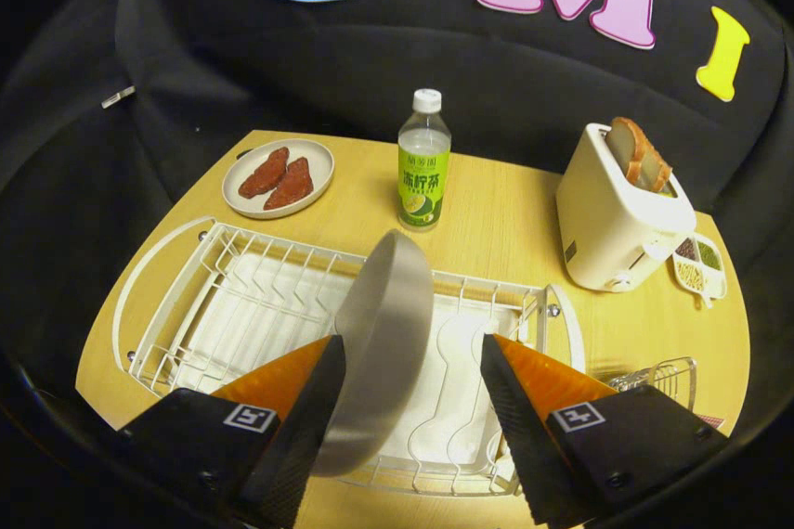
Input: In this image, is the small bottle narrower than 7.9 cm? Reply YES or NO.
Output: YES
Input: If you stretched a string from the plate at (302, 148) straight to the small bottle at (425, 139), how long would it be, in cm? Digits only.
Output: 30.6
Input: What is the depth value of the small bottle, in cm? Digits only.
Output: 30.7
